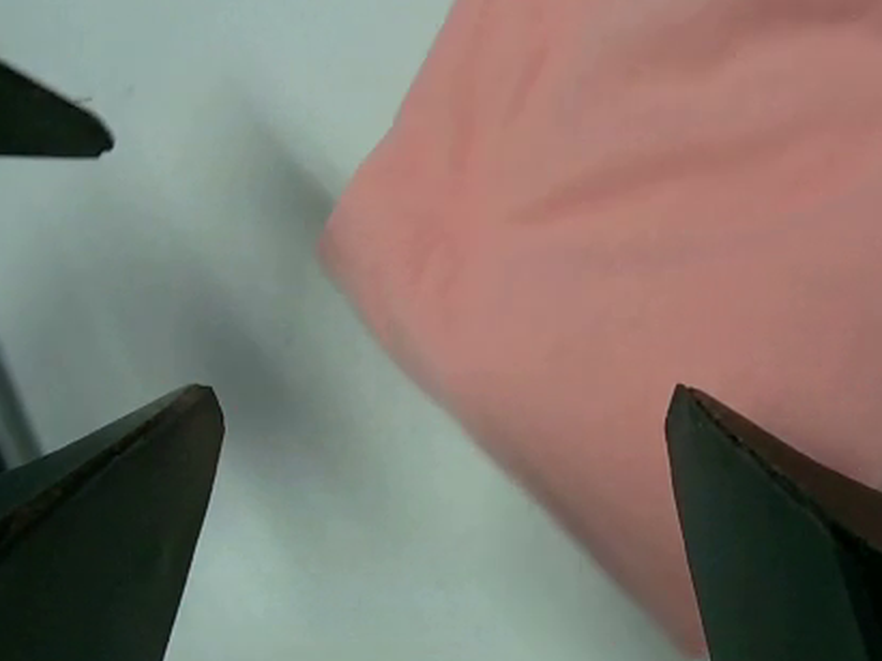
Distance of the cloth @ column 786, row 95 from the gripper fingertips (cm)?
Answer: 13.2 cm
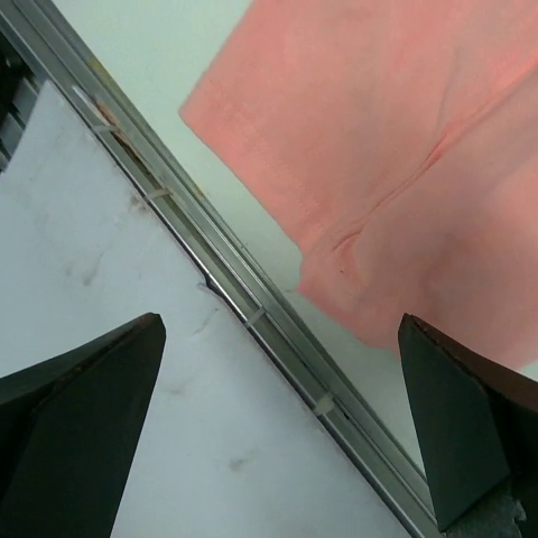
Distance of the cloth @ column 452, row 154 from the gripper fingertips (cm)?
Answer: 10.6 cm
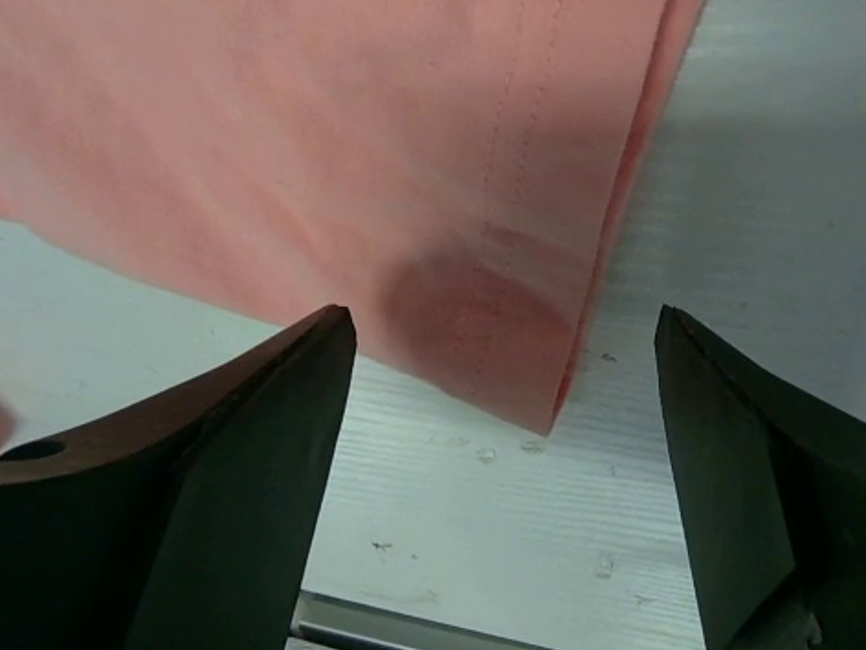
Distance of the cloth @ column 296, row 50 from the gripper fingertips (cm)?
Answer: 6.8 cm
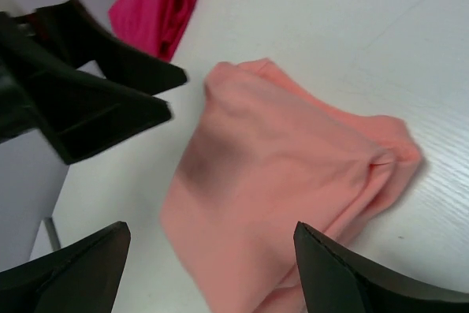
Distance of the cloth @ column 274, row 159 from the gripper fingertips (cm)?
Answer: 13.5 cm
